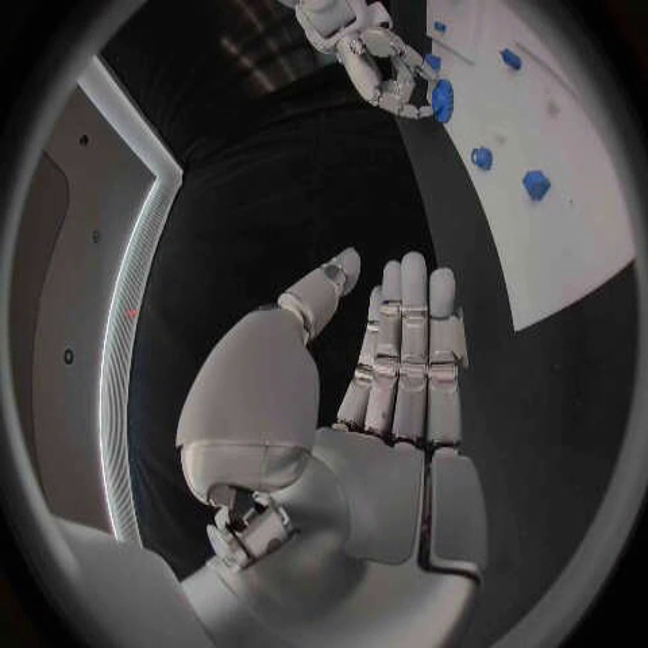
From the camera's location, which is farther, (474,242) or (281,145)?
(281,145)

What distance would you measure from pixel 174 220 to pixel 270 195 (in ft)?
3.119

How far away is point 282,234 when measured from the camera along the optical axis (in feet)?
2.624

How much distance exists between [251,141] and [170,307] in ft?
4.018

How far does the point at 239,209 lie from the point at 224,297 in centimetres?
46.6

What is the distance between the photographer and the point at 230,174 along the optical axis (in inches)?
42.47

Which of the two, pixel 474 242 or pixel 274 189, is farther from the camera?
pixel 274 189

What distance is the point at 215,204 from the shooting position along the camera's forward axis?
3.299ft

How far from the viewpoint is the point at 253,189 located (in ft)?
3.126

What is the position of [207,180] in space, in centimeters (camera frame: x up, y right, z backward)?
(95.6, -98.9, -115.0)

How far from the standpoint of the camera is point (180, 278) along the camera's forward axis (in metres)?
0.873

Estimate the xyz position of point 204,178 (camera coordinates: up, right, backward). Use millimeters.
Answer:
(993, -1041, -1171)

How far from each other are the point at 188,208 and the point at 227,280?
2.908 feet

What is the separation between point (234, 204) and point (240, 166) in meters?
0.366

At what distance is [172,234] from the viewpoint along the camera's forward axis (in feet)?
3.432

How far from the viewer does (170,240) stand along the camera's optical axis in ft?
3.349

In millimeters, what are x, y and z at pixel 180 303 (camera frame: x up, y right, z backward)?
(96, -805, -818)

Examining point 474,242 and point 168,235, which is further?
point 168,235

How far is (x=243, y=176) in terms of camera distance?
40.44 inches

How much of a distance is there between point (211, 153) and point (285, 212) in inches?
53.07

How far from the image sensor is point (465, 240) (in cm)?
22.9
